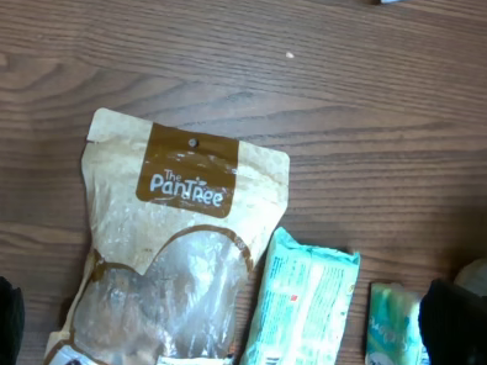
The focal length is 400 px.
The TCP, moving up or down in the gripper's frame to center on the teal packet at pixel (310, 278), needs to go 0.142 m down.
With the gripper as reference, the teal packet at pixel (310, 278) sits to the right.
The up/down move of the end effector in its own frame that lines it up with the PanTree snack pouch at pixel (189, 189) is 0.073 m down.
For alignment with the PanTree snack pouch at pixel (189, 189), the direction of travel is left.
